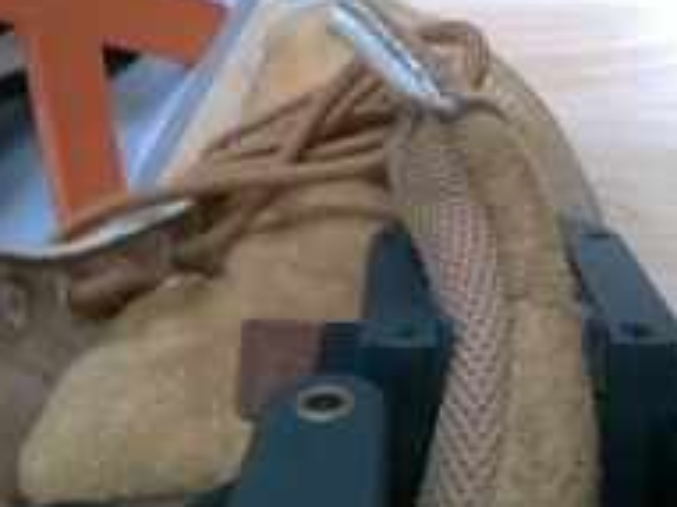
pixel 178,140 depth (from camera) = 34.6 cm.
depth order pixel 505,335 vs pixel 664,90 - farther = Pixel 664,90.
distance from camera to pixel 498,288 = 8.8 cm.
range pixel 178,140 to pixel 498,288 = 27.7 cm.
pixel 483,200 depth value = 10.1 cm.
distance camera to pixel 512,47 = 31.6 cm.
range to pixel 210,104 = 35.4 cm.
